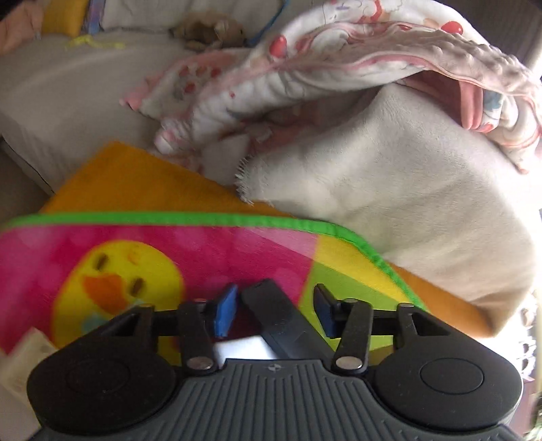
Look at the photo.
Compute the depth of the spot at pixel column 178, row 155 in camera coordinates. 10.3 inches
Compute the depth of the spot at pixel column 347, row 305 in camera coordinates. 3.8 inches
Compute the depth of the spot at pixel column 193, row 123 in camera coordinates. 9.6 inches
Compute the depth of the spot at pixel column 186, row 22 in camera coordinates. 20.1 inches
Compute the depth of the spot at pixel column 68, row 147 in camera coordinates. 12.0 inches
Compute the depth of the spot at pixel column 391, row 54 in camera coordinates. 5.3 inches
